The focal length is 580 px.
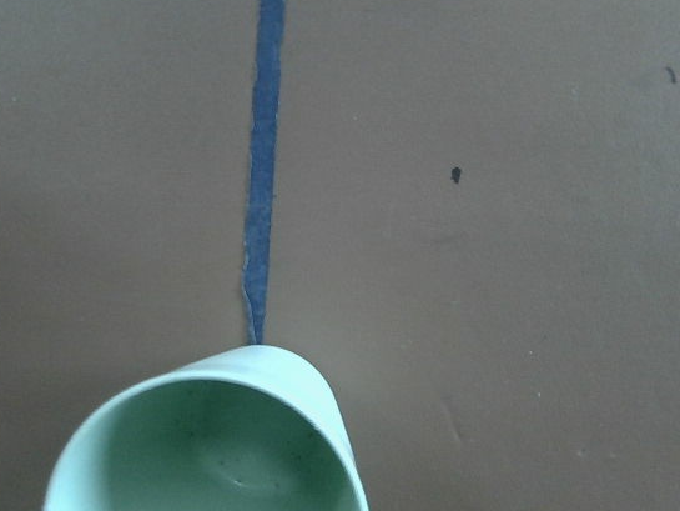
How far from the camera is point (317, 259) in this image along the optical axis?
21.6 cm

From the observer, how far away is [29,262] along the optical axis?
8.69 inches

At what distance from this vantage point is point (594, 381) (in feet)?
0.696

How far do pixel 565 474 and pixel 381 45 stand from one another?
0.558 ft

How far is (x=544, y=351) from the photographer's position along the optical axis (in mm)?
213

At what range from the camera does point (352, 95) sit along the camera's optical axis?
0.699ft

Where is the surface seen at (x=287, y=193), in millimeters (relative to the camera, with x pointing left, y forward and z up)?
(20, 215, 23)

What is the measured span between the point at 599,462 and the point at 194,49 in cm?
21.3

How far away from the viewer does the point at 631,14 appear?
0.208 meters

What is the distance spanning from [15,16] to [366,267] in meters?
0.167

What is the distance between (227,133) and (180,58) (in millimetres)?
34

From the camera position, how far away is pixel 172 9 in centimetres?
21.5

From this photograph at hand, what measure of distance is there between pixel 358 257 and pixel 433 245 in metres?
0.028

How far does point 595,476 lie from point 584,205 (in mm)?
98

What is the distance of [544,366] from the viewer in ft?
0.699

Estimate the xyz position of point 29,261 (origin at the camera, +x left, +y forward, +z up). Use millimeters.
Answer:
(121, 221, -2)

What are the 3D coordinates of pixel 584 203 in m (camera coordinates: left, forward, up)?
(-0.088, 0.211, 0.019)

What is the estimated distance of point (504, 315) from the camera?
0.213 meters
